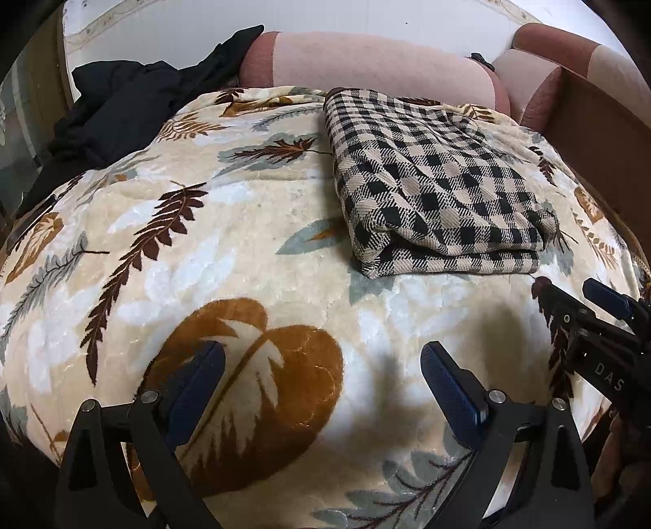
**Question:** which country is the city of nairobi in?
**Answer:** kenya

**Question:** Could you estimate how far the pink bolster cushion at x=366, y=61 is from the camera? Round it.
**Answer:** ~0.45 m

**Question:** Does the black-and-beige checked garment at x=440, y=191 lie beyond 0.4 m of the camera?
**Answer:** no

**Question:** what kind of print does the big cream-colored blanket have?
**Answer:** brown and grey-green leaves

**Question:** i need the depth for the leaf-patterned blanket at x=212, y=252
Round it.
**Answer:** ~0.18 m

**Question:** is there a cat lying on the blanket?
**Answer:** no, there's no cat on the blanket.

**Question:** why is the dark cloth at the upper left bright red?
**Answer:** it isn't red, the cloth at the upper left is black.

